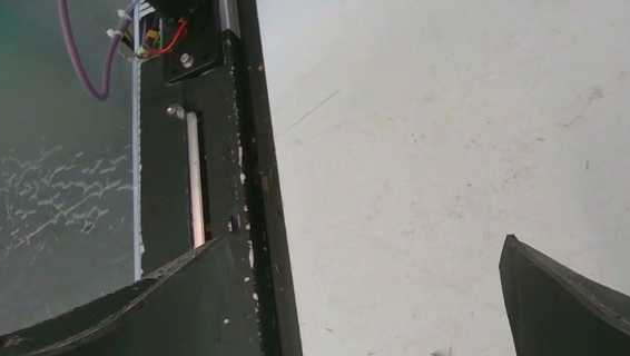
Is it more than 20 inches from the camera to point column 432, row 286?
No
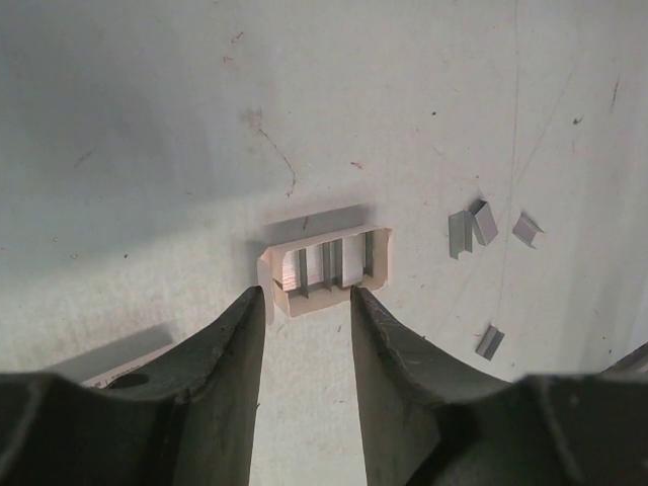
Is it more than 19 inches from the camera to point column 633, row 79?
No
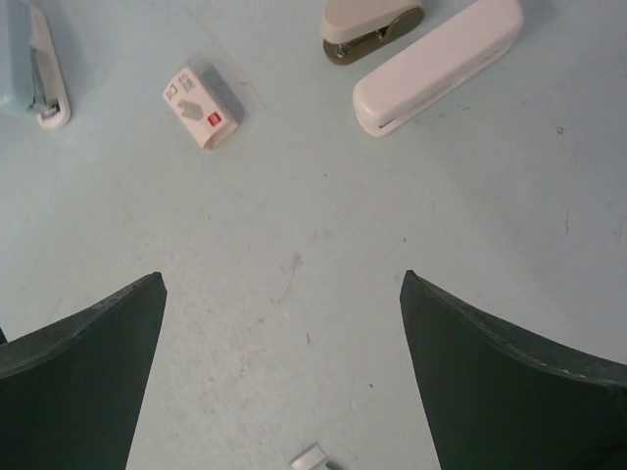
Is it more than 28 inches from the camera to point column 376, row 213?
No
